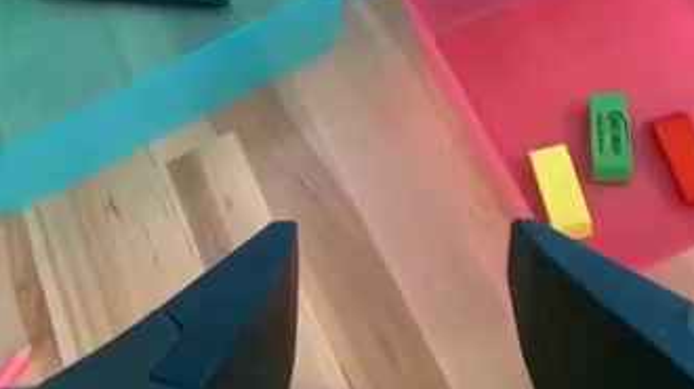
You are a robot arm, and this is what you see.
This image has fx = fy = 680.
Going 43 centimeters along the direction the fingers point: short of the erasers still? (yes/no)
No
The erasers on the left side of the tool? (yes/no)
No
